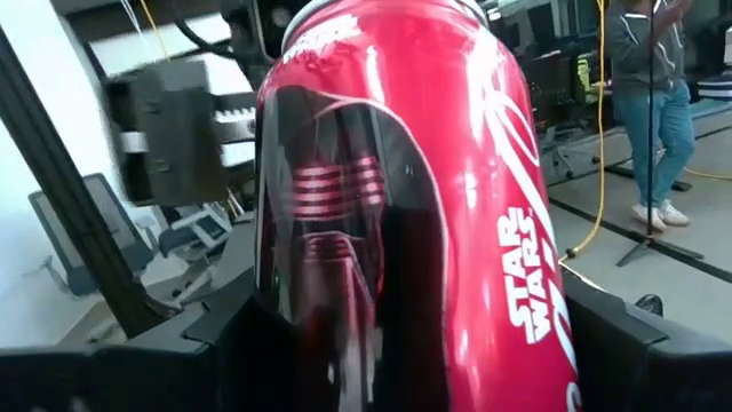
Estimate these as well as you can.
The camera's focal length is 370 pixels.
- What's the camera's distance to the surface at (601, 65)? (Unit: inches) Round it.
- ~89 inches
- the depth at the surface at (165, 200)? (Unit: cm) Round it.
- ~17 centimetres
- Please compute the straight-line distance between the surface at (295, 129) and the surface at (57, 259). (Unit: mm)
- ~3371 millimetres
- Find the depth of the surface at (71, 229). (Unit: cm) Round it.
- ~48 centimetres
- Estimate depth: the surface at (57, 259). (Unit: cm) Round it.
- ~259 centimetres
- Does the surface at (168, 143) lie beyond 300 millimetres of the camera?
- no
